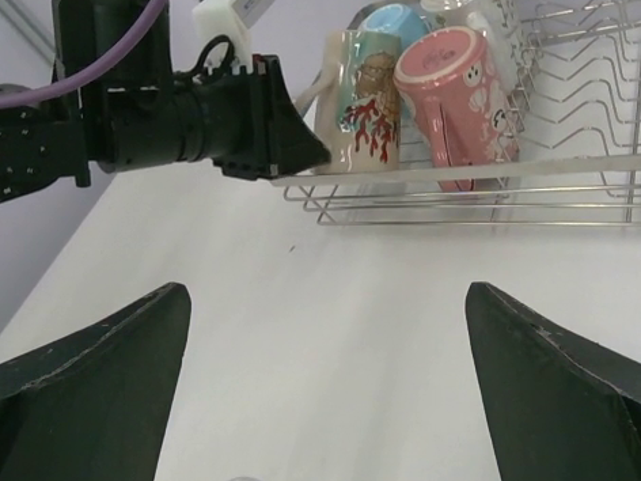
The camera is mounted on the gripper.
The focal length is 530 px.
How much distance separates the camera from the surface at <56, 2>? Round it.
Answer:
about 32 centimeters
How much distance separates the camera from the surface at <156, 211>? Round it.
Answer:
about 82 centimeters
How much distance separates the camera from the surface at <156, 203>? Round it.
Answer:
about 83 centimeters
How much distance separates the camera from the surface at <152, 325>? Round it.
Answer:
about 12 centimeters
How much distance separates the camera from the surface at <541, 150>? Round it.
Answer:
about 52 centimeters
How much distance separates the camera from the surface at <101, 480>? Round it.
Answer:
about 10 centimeters
